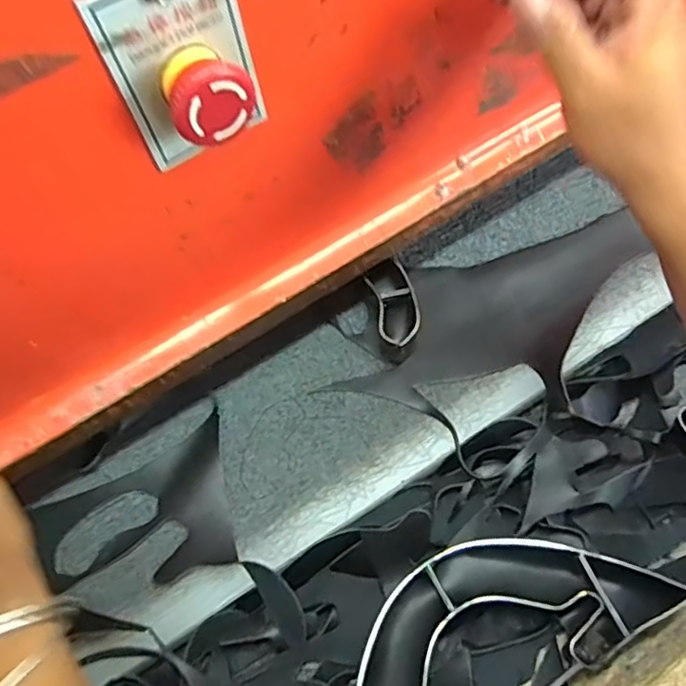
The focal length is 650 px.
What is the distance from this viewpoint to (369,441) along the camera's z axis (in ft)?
1.536

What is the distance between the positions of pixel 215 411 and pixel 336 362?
9.6 centimetres

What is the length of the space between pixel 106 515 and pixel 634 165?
1.299ft

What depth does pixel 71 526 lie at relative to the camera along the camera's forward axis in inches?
17.91

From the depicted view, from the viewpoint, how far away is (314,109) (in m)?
0.373

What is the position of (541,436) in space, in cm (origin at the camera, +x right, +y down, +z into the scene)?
(14.8, 7.0, 46.3)

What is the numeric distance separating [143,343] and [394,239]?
0.186 metres

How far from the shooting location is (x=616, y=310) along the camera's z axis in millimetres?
502

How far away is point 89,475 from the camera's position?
0.475m

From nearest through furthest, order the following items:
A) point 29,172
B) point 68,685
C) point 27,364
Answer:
1. point 68,685
2. point 29,172
3. point 27,364

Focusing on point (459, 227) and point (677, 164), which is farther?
point (459, 227)

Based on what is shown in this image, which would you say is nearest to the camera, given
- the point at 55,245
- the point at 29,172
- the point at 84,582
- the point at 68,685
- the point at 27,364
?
the point at 68,685

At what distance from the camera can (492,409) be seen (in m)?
0.470

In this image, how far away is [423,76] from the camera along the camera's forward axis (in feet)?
1.313

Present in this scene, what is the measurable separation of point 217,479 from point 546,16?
1.135 feet

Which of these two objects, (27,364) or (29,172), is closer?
(29,172)

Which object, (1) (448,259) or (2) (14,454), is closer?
(2) (14,454)

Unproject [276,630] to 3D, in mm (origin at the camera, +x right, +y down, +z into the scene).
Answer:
(-45, 198, 438)

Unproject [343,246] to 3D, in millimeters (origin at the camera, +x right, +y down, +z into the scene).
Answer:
(3, -65, 463)

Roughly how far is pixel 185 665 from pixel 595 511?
297mm

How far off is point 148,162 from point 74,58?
0.205 feet

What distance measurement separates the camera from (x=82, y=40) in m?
0.271

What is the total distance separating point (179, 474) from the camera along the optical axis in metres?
0.472
